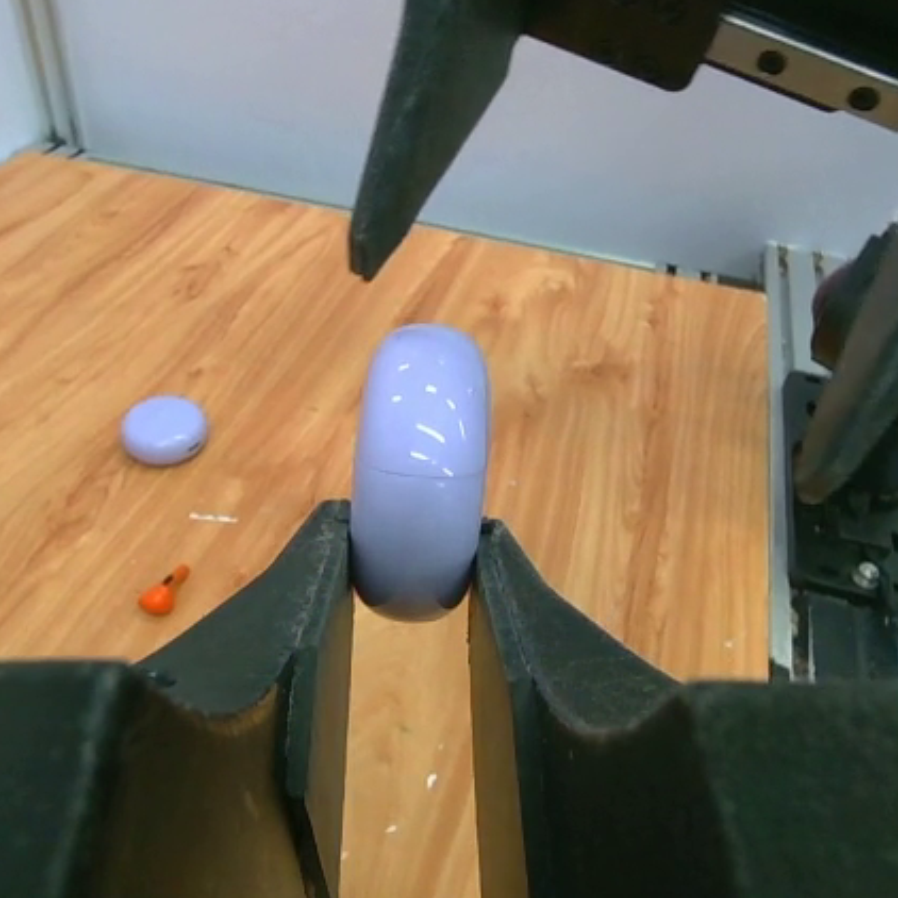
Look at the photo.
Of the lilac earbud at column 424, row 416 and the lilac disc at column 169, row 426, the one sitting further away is the lilac disc.
